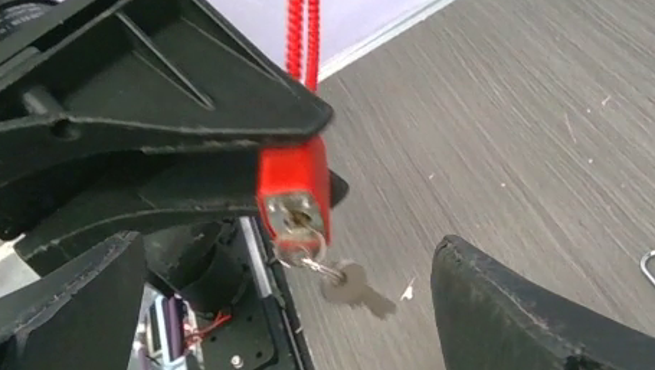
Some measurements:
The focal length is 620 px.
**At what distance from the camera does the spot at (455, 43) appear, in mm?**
I'd estimate 689 mm.

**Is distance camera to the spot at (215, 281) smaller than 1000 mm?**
yes

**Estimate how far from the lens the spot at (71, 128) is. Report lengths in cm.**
Roughly 19 cm.

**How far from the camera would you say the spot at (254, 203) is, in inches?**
I'd say 8 in.

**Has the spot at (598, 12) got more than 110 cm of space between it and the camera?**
no

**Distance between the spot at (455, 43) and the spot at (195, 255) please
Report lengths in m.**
I get 0.37 m.

